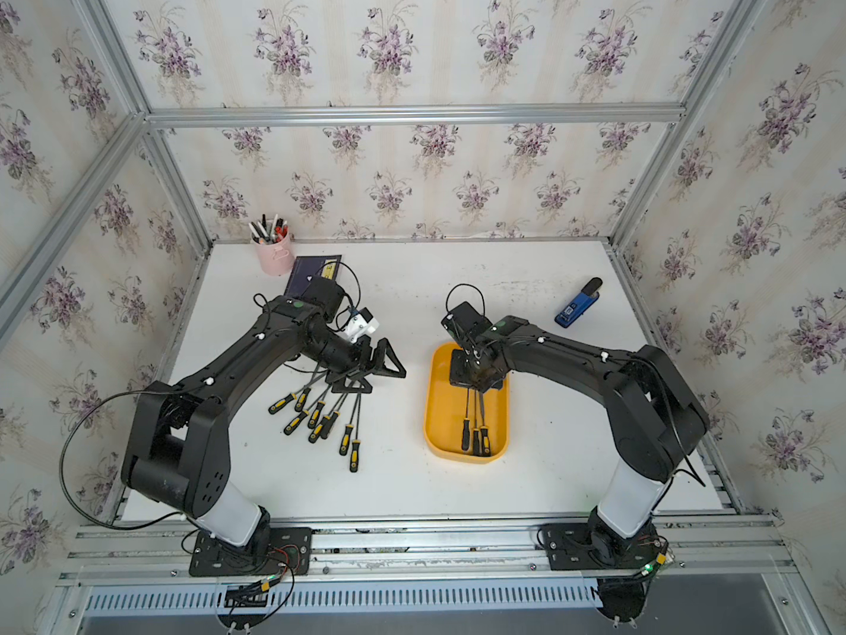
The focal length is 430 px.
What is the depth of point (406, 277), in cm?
114.9
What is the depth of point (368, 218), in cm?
120.5
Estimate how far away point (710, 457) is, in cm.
89.8
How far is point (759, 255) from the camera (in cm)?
81.9
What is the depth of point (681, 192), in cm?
102.0
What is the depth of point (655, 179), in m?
1.086
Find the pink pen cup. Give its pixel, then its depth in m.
(273, 240), 1.055 m
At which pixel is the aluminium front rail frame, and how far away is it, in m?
(728, 547), 0.766 m
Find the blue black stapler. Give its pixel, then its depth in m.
(589, 294), 1.050 m
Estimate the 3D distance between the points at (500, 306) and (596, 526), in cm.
52.7
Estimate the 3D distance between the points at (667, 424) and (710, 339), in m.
0.598
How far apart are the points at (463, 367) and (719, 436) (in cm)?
58.1
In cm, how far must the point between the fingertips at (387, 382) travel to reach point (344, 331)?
12.5
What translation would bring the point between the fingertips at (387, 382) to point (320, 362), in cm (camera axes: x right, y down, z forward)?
-11.1, -5.0, -7.2
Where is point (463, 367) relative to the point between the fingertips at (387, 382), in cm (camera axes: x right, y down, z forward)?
14.3, -2.3, 2.3
